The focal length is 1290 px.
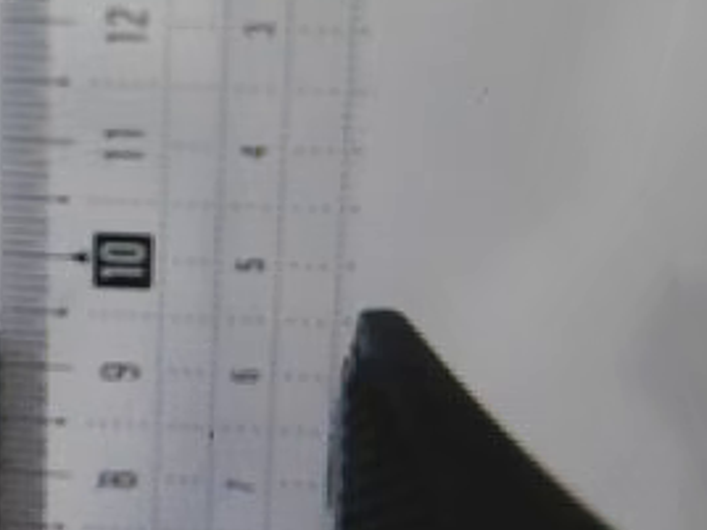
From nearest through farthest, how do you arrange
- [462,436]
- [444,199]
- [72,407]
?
1. [462,436]
2. [72,407]
3. [444,199]

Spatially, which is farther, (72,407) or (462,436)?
(72,407)

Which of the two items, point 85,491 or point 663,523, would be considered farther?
point 663,523

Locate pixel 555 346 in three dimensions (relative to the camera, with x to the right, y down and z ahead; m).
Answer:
(0.038, 0.015, 0.263)

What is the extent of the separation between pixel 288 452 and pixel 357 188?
0.447 feet

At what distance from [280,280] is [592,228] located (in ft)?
0.501

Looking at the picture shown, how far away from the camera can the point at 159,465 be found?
0.121m

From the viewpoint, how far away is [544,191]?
0.259m

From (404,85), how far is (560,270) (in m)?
0.046

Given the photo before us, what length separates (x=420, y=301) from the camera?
0.260 m

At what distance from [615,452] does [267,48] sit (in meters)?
0.175

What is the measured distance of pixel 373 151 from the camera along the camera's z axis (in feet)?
0.837

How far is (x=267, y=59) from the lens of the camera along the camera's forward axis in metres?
0.111

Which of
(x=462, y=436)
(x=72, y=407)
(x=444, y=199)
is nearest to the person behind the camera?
(x=462, y=436)

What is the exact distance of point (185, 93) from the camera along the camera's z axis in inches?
4.34

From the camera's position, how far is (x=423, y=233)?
0.258 m

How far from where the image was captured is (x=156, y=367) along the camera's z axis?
0.388ft

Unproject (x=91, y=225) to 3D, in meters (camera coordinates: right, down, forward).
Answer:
(-0.023, -0.003, 0.113)

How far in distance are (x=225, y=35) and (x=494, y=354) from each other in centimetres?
16.2

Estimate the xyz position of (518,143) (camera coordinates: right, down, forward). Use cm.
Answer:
(3.2, -2.4, 25.7)

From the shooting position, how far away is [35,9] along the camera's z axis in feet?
0.347
